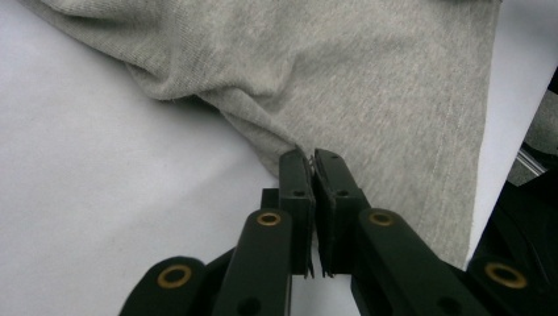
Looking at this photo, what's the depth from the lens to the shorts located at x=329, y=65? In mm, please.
About 127 millimetres from the camera.
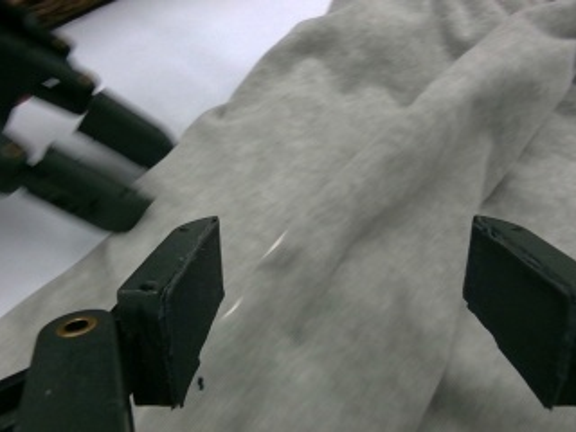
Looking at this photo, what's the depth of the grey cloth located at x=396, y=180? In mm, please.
About 153 millimetres from the camera.
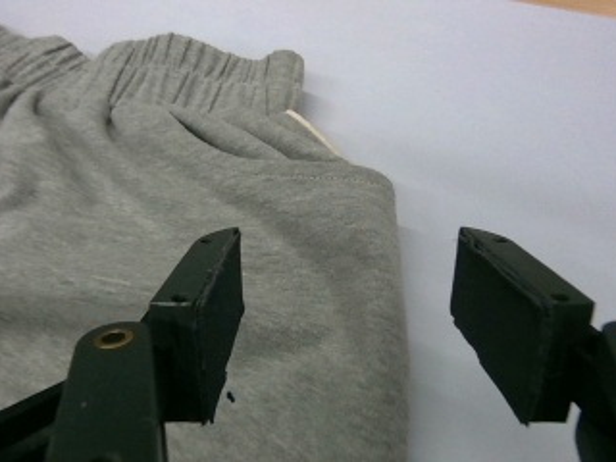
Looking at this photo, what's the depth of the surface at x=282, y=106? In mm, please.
About 217 millimetres from the camera.
